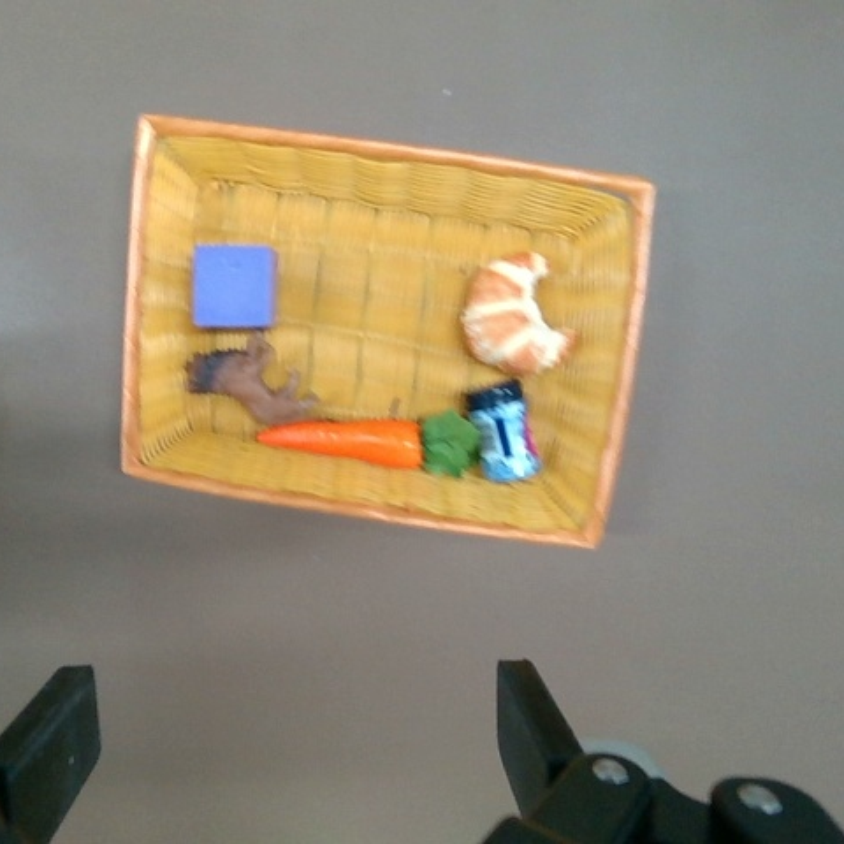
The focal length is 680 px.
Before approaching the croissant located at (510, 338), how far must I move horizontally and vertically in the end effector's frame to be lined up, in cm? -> 14.5 cm right, 8.4 cm up
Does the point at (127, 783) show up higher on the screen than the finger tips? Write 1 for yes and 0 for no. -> 0
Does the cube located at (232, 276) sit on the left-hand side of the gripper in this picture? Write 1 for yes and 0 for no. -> 1
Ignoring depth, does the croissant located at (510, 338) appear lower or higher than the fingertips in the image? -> higher
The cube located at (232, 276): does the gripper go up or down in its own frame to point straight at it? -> up
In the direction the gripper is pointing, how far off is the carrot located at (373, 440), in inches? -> 16.1 in
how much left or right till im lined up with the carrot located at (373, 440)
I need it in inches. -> 1.5 in right
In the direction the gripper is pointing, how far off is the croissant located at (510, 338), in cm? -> 38.3 cm
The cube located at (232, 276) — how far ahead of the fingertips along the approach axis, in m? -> 0.384 m
